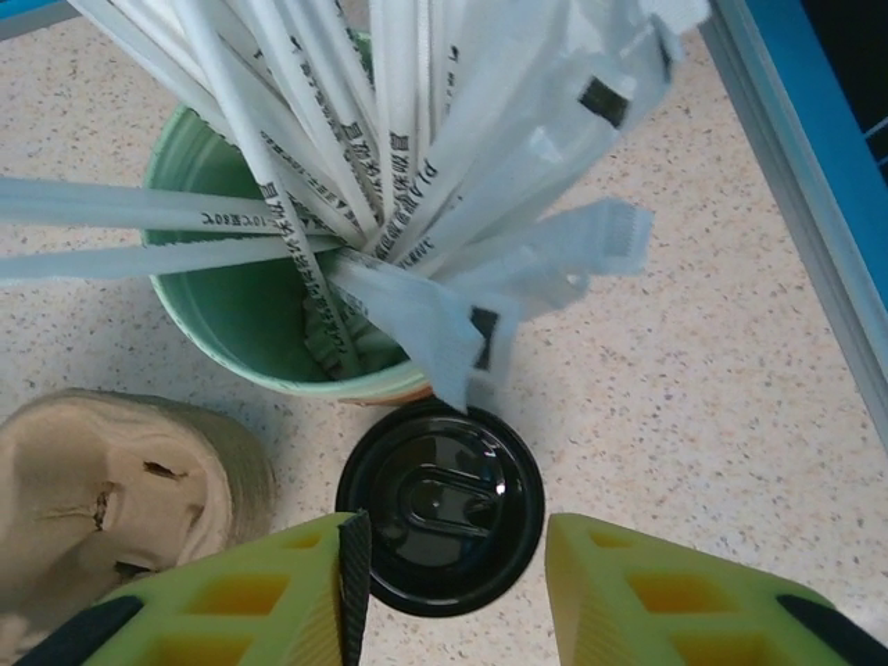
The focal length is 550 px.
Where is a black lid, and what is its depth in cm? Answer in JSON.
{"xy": [446, 479], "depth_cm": 24.5}
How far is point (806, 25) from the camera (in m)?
0.32
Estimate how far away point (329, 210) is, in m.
0.17
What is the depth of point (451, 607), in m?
0.23
